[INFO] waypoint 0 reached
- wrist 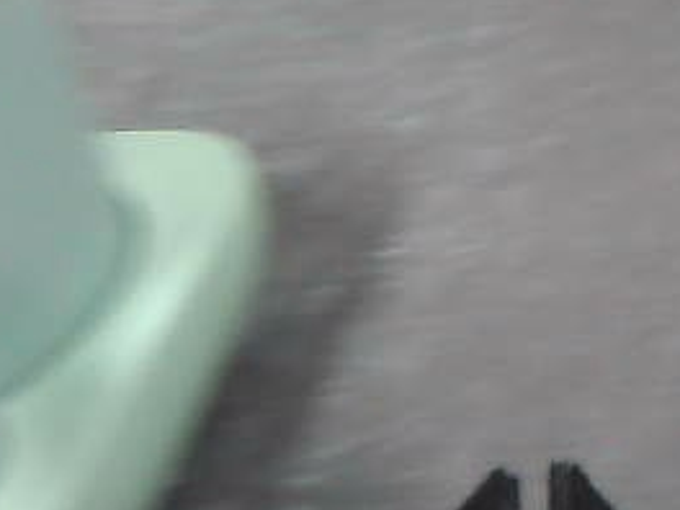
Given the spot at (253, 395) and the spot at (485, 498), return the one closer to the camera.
spot at (485, 498)

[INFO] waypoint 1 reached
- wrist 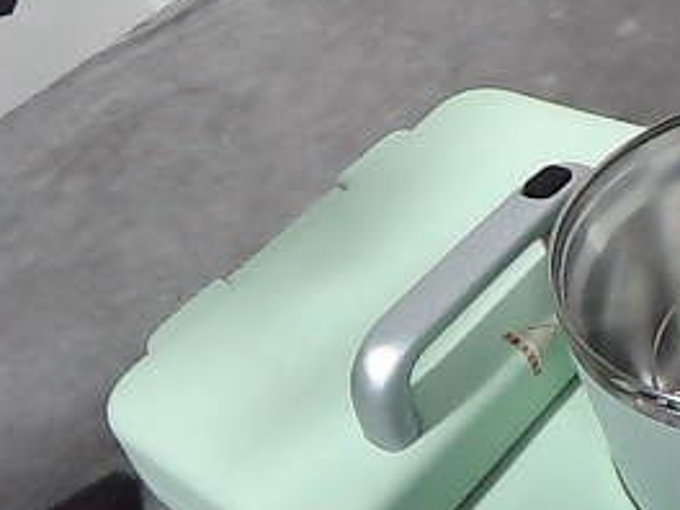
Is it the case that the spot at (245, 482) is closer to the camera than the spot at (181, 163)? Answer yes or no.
yes

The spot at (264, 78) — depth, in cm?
86.5

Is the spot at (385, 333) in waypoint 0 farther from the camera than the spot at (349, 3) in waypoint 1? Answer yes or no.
no

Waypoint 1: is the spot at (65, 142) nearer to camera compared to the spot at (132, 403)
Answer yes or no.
no

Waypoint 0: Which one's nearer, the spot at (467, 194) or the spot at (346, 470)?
spot at (346, 470)

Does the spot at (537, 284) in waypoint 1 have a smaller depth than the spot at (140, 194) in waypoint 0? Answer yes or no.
no

